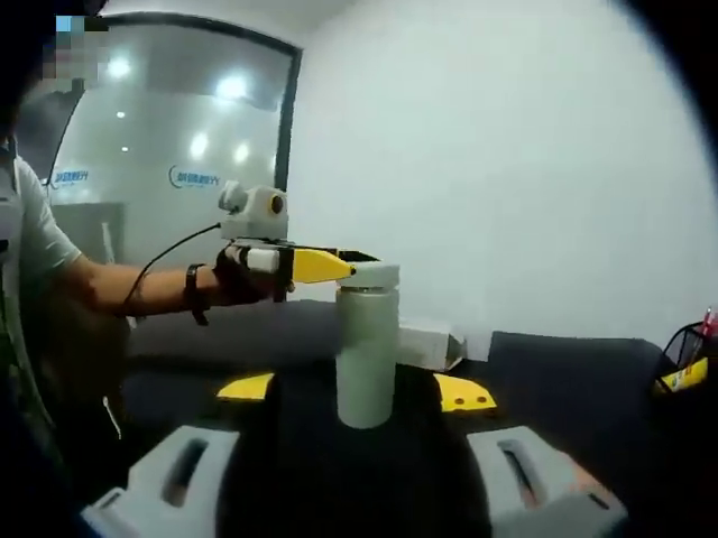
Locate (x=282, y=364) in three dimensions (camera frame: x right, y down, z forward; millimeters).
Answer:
(-125, 163, 361)

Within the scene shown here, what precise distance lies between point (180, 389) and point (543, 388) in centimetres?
50.4

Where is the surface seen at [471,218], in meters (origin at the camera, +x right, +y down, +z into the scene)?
(0.289, -0.125, 0.537)

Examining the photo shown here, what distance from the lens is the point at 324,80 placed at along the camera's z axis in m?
0.91

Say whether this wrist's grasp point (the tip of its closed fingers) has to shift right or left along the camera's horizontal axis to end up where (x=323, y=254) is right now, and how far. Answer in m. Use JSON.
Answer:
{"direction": "left", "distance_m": 0.038}

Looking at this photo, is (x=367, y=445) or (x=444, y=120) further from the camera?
(x=444, y=120)

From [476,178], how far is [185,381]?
0.73 meters

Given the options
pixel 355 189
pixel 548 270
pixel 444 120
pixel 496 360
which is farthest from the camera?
pixel 355 189

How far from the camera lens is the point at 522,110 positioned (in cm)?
39.7

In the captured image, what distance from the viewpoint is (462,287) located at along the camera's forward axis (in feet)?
1.84

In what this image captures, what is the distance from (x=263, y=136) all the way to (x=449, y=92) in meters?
0.92

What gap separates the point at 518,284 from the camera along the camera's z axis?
18.12 inches

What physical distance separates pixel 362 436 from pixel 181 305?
0.895 ft

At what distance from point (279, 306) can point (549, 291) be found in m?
0.84

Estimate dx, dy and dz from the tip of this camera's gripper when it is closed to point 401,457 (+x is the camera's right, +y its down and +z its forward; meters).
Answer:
(0.029, 0.116, 0.033)

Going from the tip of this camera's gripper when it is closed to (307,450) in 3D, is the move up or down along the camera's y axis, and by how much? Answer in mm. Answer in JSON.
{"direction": "down", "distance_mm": 116}

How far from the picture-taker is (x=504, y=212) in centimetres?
47.8

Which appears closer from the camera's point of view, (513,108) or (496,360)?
(496,360)

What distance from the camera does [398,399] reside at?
0.27 metres

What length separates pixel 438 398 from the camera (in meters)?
0.08

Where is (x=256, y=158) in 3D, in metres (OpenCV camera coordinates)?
(-0.495, -0.540, 1.008)

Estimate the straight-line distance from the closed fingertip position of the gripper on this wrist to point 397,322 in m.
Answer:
0.10

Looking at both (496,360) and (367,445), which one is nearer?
(367,445)

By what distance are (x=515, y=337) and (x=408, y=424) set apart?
0.37 metres

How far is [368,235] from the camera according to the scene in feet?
2.53

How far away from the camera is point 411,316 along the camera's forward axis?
2.203ft

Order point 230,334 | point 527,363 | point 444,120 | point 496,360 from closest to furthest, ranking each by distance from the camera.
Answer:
1. point 527,363
2. point 496,360
3. point 230,334
4. point 444,120
